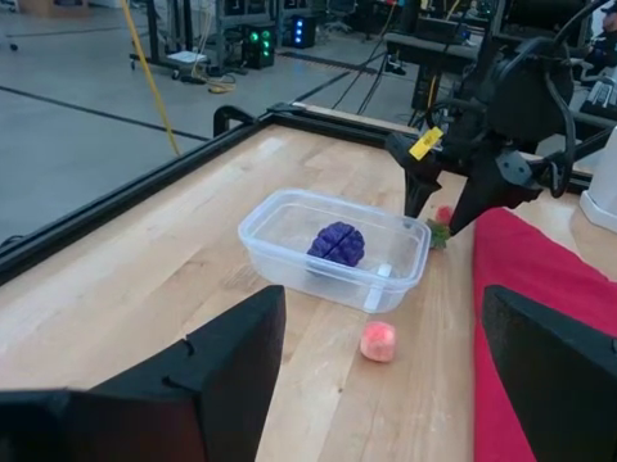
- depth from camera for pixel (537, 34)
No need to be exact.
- 13 in
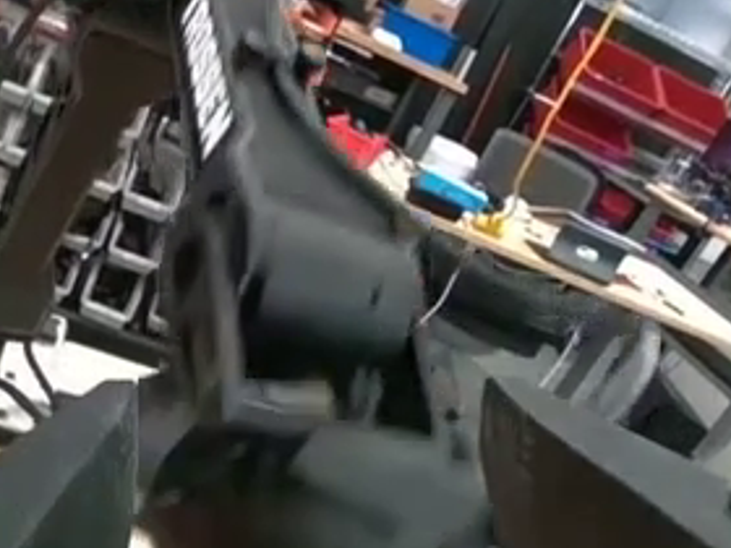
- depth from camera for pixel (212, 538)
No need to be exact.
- 9 in
